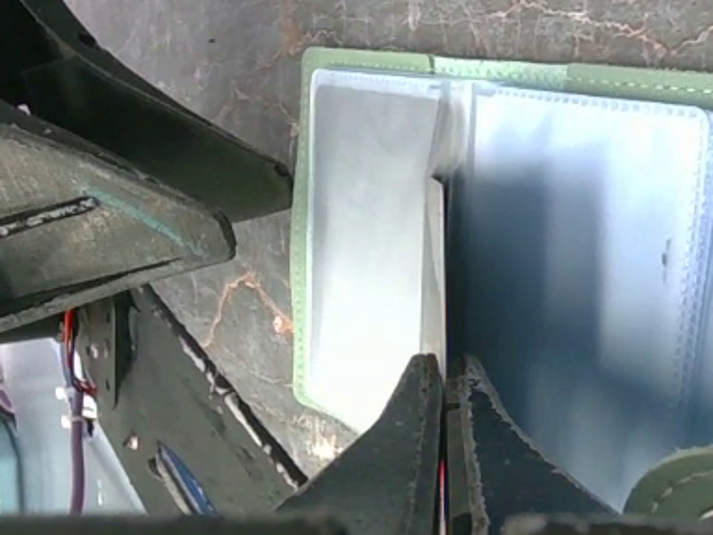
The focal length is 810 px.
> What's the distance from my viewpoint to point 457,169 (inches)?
About 6.6 inches.
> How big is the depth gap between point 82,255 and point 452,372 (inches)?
3.1 inches farther.
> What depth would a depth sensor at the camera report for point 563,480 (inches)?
Its depth is about 3.4 inches.
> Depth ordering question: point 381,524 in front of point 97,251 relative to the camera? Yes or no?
Yes
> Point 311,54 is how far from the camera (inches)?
Looks like 9.1 inches.
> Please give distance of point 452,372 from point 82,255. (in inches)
It comes to 4.7 inches.
